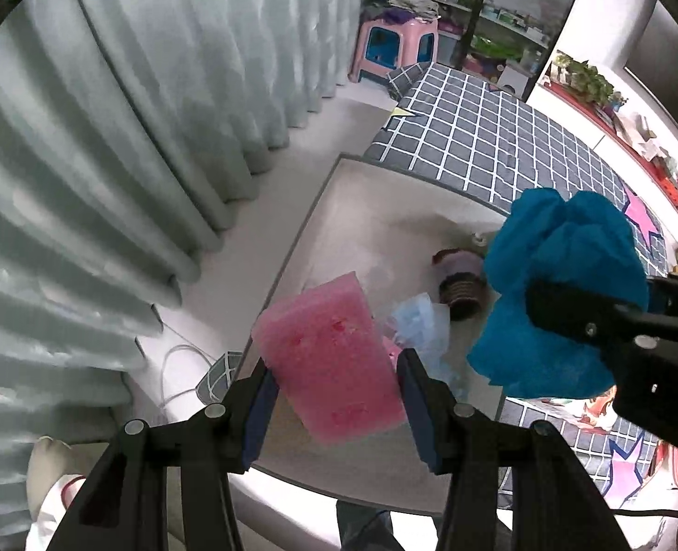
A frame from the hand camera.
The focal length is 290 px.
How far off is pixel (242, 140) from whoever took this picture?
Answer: roughly 83.5 centimeters
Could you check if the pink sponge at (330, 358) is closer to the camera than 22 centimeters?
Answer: yes
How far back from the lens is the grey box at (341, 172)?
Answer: roughly 28.2 centimeters
